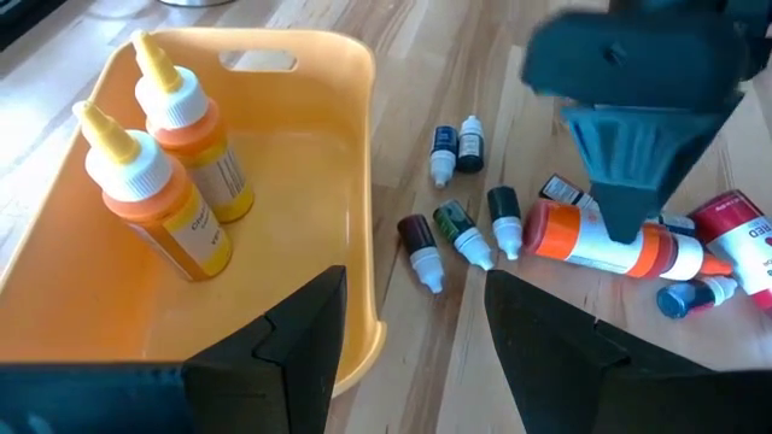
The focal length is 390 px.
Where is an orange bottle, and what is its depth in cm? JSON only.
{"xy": [151, 194], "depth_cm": 16.2}
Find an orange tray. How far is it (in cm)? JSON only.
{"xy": [100, 305], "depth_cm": 18.8}
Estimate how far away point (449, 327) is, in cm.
22.5
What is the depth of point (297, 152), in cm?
28.2
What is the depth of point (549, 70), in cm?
14.0
